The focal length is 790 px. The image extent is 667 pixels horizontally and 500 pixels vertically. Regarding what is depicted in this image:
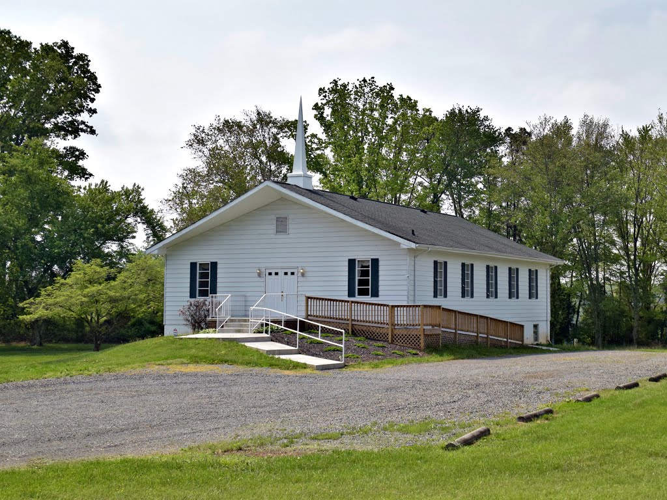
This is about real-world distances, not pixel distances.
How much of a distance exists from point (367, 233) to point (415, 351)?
214 inches

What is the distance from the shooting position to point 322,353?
22.2 metres

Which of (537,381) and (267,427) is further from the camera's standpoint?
(537,381)

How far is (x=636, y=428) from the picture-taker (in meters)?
10.1

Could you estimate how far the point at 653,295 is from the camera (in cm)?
4291

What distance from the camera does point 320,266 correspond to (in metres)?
28.2

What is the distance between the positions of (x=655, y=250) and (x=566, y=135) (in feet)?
25.8

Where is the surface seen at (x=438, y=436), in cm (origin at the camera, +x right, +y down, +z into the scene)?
(134, 237, 1005)

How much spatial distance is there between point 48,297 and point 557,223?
85.4 feet

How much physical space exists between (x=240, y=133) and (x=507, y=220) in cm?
1909

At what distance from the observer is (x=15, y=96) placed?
4281 centimetres

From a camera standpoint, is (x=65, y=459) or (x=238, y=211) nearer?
(x=65, y=459)

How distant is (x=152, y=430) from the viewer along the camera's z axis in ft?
35.6

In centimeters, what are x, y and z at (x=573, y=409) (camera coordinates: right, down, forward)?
(358, 239, 1182)

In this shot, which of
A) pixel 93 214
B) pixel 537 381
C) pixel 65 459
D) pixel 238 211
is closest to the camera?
pixel 65 459

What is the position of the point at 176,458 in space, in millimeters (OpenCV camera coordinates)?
(-1772, 2344, 8922)

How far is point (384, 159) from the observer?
47.6 m

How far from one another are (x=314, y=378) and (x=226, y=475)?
8.80 m

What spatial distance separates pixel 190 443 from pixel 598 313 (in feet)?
125

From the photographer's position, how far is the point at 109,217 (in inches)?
1703

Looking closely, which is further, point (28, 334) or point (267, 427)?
point (28, 334)

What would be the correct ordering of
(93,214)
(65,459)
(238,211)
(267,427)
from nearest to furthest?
1. (65,459)
2. (267,427)
3. (238,211)
4. (93,214)

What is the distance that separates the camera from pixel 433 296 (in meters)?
27.8
